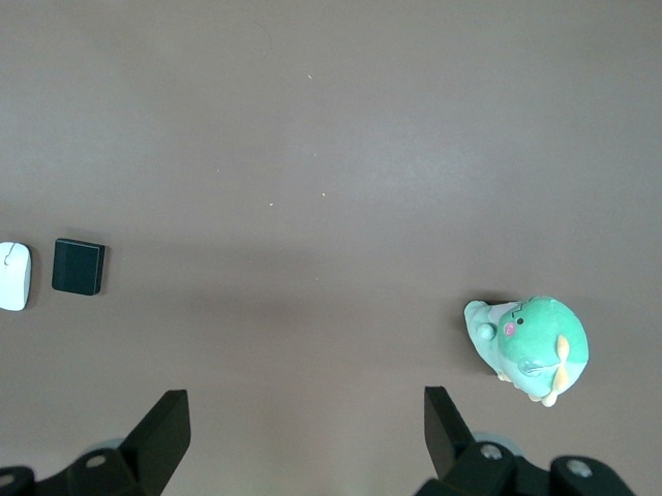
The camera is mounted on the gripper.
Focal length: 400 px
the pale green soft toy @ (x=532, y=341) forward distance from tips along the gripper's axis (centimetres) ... 30.1
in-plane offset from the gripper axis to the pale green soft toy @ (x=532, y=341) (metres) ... right: 0.251, then down: 0.086
